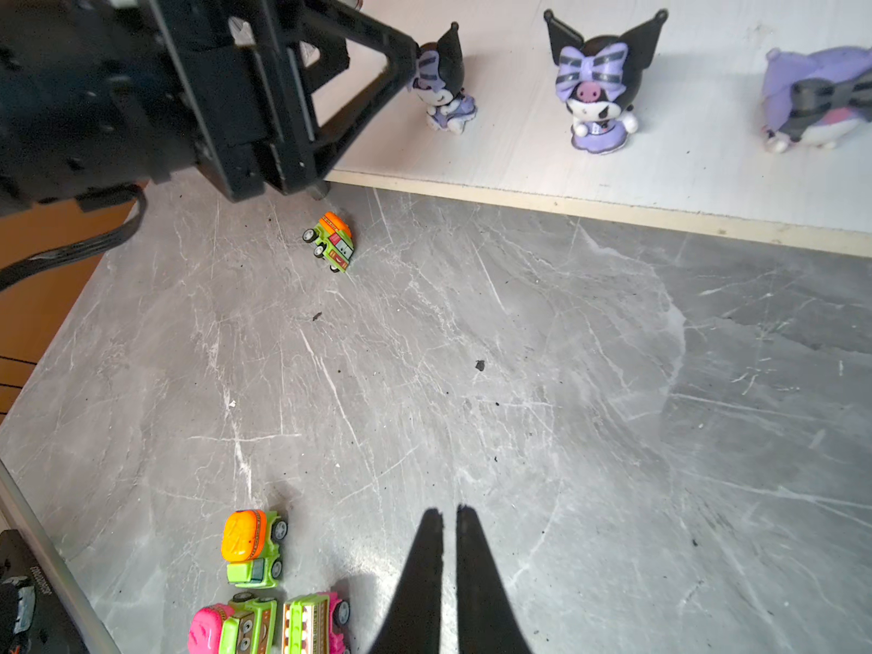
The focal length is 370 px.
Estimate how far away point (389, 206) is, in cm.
35.4
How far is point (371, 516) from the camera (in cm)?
25.7
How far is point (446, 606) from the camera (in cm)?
22.1
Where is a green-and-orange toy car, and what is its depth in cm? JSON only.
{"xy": [330, 237], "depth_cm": 33.1}
